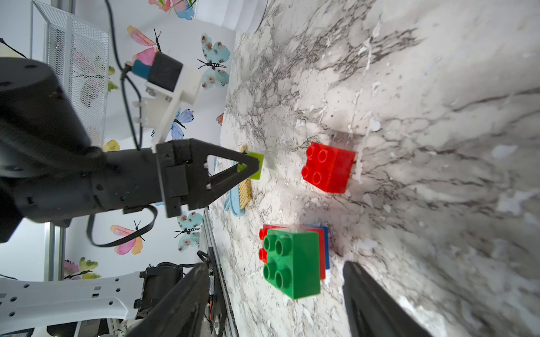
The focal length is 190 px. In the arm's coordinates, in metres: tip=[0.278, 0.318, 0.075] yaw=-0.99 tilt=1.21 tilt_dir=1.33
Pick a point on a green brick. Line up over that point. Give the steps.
Green brick: at (291, 262)
Spot straight below the gripper: (301, 271)
Gap right in the image ≈ -0.003 m
Gap up in the image ≈ 0.004 m
Image right, in the arm's axes = (cos(yaw), sin(yaw)) = (cos(-0.99), sin(-0.99)) = (0.549, -0.836)
Image up, in the arm's axes = (-sin(yaw), cos(yaw)) = (0.836, 0.549)
Move = gap right · image right + gap up · image up = -0.003 · (0.549, -0.836) + 0.004 · (0.836, 0.549) = (0.002, 0.005) m
Goal = tip + move = (0.278, 0.318) + (0.002, 0.005) = (0.280, 0.323) m
Length of the move = √(0.002² + 0.005²) = 0.005 m
Lined up to begin with (within 0.02 m)? 0.005 < 0.02, so yes
